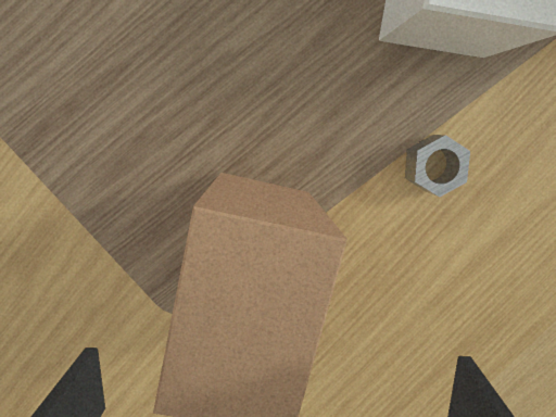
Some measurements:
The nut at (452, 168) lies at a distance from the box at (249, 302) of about 13 cm.
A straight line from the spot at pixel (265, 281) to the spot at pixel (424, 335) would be 14 cm long.
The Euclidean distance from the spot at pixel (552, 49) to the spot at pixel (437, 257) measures 12 cm.
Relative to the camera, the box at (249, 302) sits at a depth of 11 cm.
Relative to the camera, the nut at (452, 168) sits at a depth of 19 cm.
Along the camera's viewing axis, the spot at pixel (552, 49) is 19 cm out.
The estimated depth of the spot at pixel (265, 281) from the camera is 11 cm.
